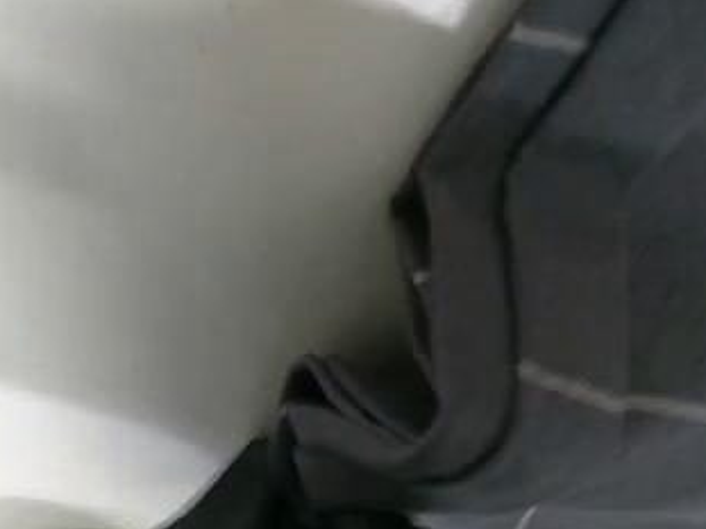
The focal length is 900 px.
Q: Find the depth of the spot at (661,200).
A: 108 millimeters
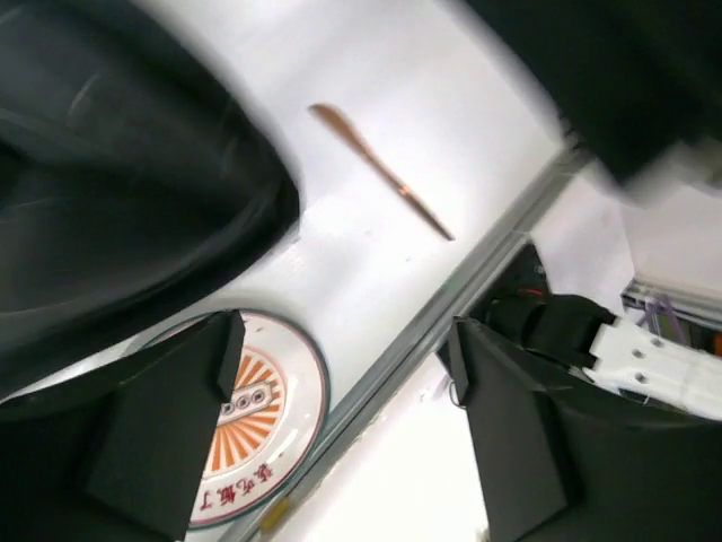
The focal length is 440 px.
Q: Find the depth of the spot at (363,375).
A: 471 millimeters
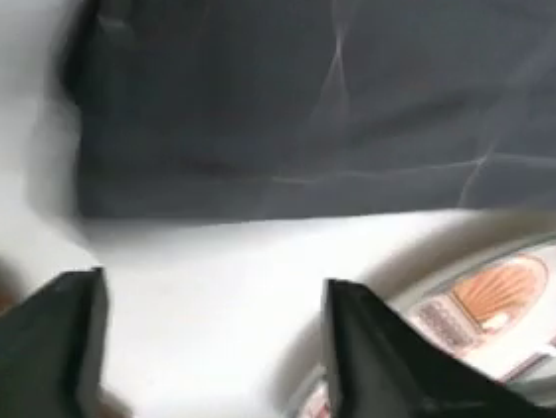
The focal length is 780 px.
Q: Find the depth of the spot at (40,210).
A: 220 millimeters
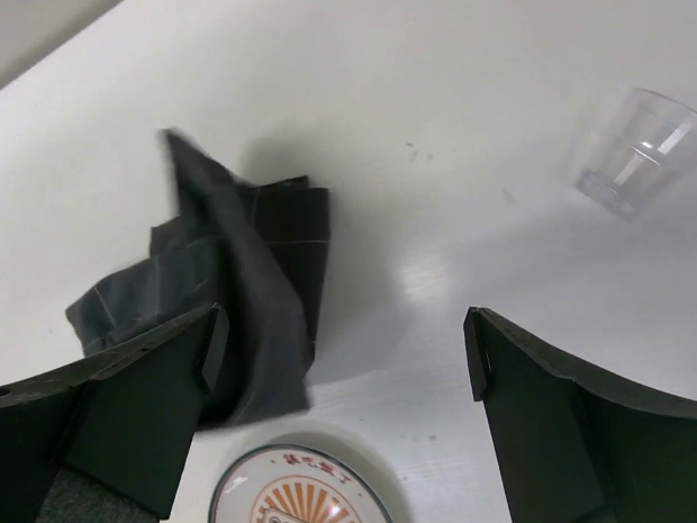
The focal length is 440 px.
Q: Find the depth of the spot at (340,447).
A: 407 millimeters
